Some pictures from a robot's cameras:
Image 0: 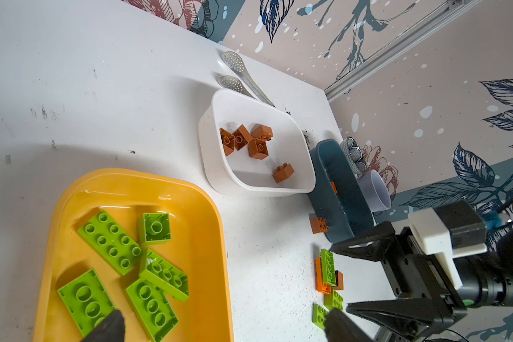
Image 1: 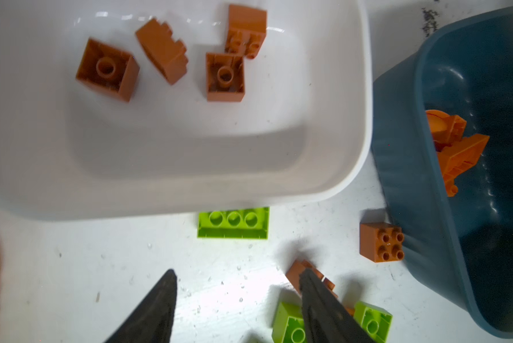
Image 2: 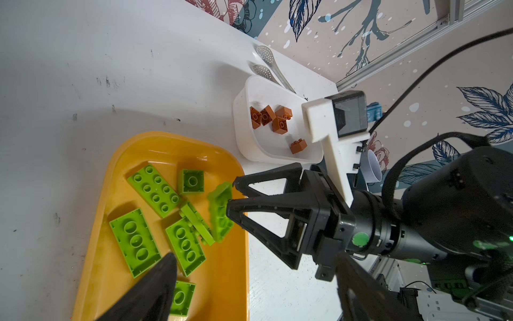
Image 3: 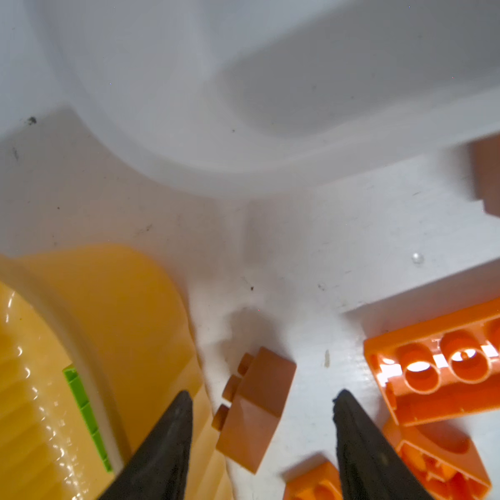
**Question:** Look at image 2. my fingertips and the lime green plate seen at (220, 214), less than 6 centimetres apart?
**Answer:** Nope.

